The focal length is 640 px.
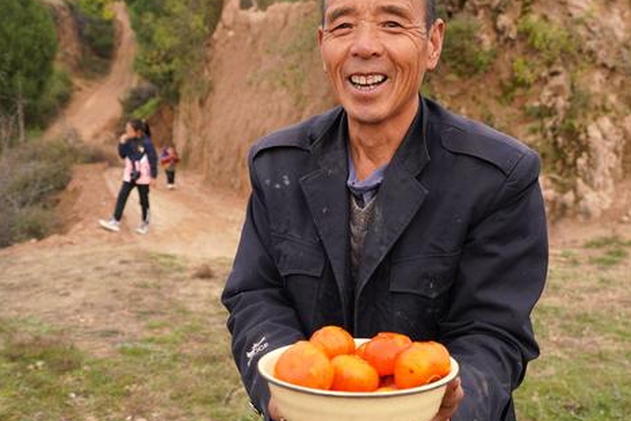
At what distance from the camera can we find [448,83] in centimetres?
1077

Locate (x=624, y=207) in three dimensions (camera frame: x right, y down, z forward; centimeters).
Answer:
(469, -4, 966)

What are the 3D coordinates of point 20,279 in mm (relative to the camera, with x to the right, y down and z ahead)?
(-3281, 770, 7182)

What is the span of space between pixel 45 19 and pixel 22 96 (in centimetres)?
268

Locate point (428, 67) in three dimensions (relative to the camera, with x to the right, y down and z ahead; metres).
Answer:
(0.32, -0.40, 1.80)

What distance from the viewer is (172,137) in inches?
739

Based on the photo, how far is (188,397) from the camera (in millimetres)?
4418

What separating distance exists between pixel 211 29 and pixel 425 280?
52.6 feet

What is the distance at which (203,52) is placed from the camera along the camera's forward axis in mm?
16367

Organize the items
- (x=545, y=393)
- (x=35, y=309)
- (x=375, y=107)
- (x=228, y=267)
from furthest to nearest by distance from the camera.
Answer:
(x=228, y=267) → (x=35, y=309) → (x=545, y=393) → (x=375, y=107)

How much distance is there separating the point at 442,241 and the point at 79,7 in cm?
3285

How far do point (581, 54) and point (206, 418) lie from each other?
28.9ft

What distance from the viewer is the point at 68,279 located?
7176 millimetres

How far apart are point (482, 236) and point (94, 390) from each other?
3.66 m

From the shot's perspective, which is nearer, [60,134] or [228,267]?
[228,267]

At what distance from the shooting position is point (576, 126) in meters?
9.98

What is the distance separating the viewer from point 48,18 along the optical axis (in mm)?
20266

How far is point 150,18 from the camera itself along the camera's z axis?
17929 millimetres

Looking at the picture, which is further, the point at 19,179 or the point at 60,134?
the point at 60,134

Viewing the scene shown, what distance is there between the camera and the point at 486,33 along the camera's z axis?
10644 mm

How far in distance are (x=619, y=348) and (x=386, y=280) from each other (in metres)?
4.52

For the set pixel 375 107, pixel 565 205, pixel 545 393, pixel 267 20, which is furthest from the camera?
pixel 267 20

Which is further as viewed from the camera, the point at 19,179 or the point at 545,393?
the point at 19,179
